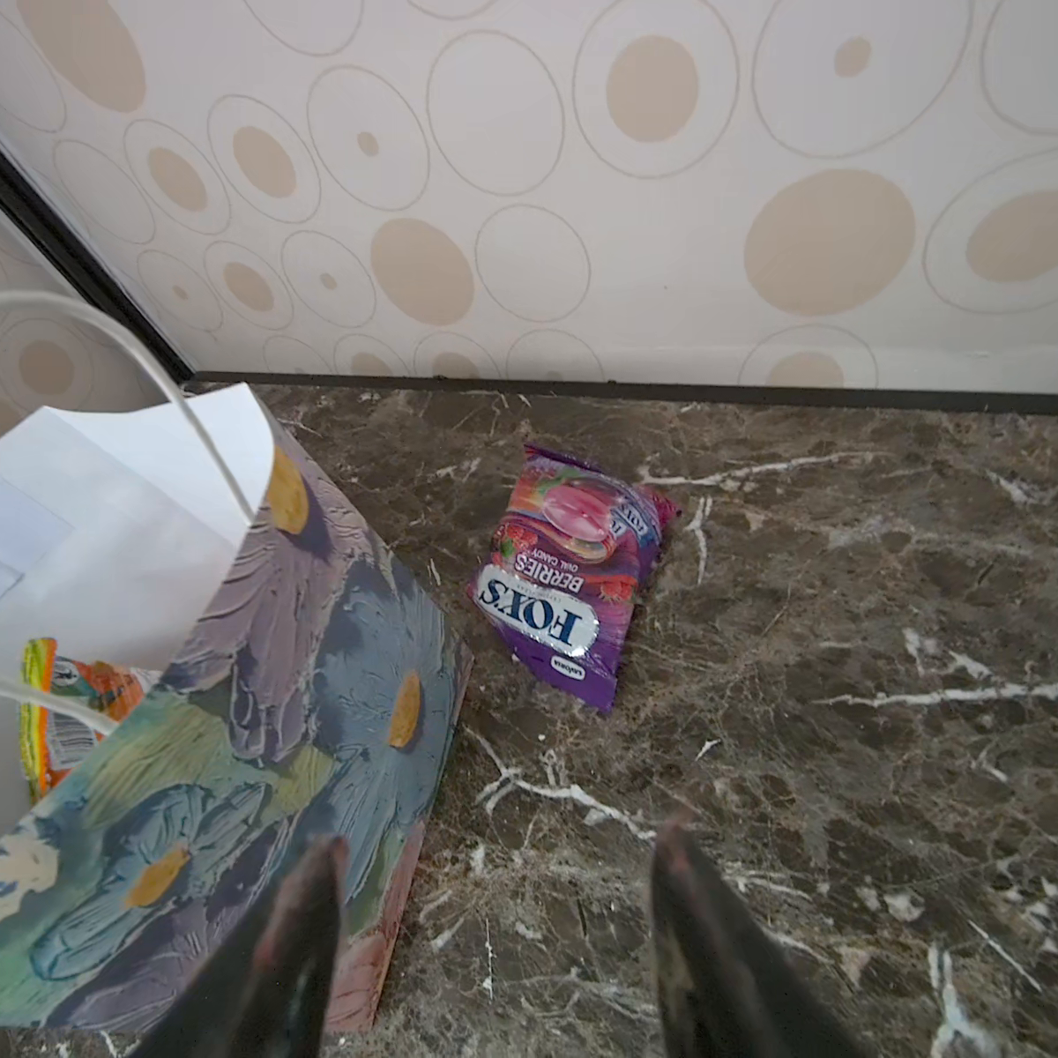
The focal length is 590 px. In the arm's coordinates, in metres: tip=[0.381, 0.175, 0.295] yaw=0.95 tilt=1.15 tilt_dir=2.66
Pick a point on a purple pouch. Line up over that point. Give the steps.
Purple pouch: at (579, 531)
Going straight down, the gripper lands at: (653, 973)
Gap right in the picture ≈ -0.010 m
Gap up in the picture ≈ 0.235 m
Picture right, in the arm's axes = (cos(yaw), sin(yaw)) = (cos(0.95), sin(0.95)) = (0.582, 0.813)
Picture up, in the arm's axes = (-sin(yaw), cos(yaw)) = (-0.813, 0.582)
Move = gap right × picture right + gap up × picture up = -0.010 × (0.582, 0.813) + 0.235 × (-0.813, 0.582) = (-0.197, 0.129) m
New position = tip + move = (0.381, 0.175) + (-0.197, 0.129) = (0.184, 0.304) m
Distance to move = √((-0.197)² + 0.129²) = 0.235 m
Lined up already (within 0.02 m)? 0.235 ≥ 0.02, so no
